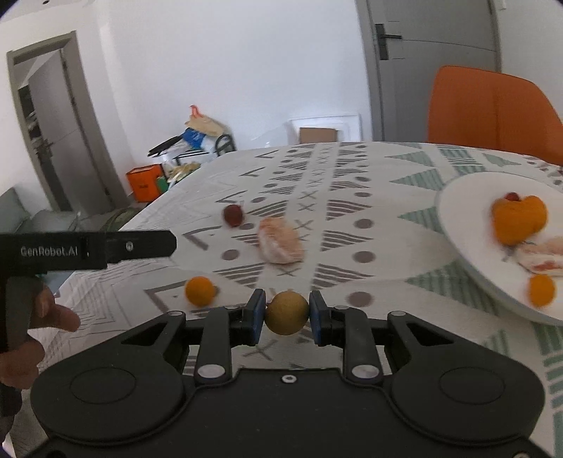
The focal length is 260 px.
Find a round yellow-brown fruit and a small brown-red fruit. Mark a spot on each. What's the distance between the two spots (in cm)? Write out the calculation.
Round yellow-brown fruit: pixel (286, 315), depth ≈ 11.7 cm
Small brown-red fruit: pixel (233, 215), depth ≈ 29.0 cm
Gap across the image ≈ 8.4 cm
Depth gap = 29.0 - 11.7 = 17.3 cm
Straight-line distance = √(gap across the image² + depth gap²) = √(8.4² + 17.3²) = 19.2 cm
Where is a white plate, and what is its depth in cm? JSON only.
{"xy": [464, 204], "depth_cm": 21.4}
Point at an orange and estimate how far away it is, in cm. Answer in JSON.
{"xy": [200, 291], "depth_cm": 19.8}
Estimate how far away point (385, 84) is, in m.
1.319
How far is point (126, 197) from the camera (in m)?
2.373
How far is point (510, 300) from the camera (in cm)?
11.3
